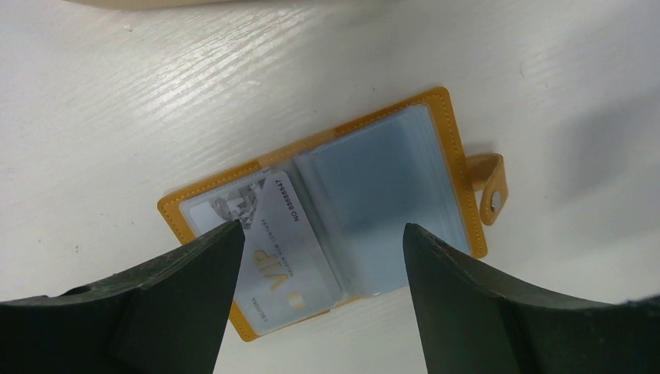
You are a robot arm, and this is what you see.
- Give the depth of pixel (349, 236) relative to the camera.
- About 18.3 centimeters.
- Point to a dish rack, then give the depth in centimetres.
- Not in view.
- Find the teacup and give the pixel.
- Not in the image.
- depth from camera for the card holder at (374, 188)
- About 17.4 centimeters.
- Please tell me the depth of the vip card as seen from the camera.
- About 18.5 centimeters.
